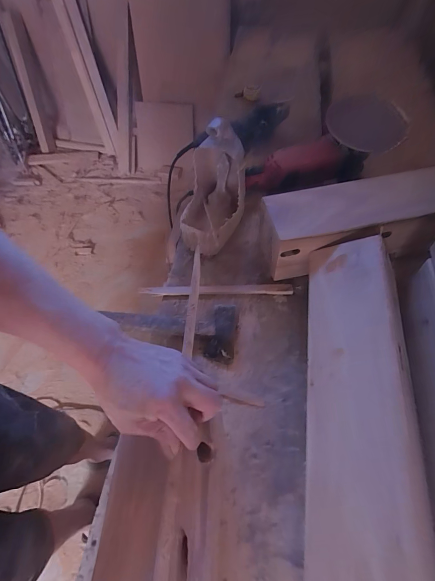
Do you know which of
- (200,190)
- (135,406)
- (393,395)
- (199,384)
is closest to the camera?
(135,406)

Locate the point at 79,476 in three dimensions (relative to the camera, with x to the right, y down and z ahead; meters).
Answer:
(-0.464, 0.625, 1.065)

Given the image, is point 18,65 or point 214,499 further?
point 18,65

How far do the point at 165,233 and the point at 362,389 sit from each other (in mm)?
1413

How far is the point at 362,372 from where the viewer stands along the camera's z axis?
0.41m

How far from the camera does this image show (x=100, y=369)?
0.31 meters

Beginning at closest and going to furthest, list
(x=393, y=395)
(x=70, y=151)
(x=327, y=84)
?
(x=393, y=395) < (x=327, y=84) < (x=70, y=151)

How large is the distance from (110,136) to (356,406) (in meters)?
2.44

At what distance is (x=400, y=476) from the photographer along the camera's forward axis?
33.7cm

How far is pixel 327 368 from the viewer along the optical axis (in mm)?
438

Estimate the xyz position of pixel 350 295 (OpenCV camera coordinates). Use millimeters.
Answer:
(203, 7, 482)

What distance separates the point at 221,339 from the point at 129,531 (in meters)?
0.28

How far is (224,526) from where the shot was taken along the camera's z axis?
16.31 inches

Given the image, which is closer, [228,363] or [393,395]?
[393,395]

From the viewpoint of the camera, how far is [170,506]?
30.6cm

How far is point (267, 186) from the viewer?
75.0 centimetres

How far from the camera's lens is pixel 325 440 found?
385mm

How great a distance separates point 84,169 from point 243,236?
1.90 meters

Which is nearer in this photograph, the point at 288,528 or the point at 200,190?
the point at 288,528

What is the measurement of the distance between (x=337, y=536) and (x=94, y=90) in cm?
262.2

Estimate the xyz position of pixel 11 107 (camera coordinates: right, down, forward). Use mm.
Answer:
(-1469, -1307, 2257)

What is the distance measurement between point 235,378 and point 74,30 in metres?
2.50

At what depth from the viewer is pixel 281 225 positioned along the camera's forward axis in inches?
21.10
